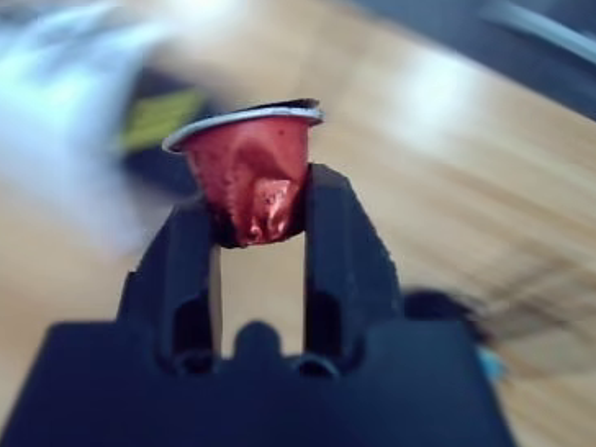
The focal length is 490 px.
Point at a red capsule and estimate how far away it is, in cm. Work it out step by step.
Pixel: (249, 156)
Opposite edges: (238, 112), (270, 241)
Span in the image = √((270 − 238)² + (241 − 112)²) = 133 px
True span ≈ 2.8 cm
Distance from the camera = focal length × true span ÷ span in the image = 490 × 2.8 ÷ 133 = 10.3 cm
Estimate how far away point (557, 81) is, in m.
1.619
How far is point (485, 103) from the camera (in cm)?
57.5
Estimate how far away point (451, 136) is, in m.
0.549
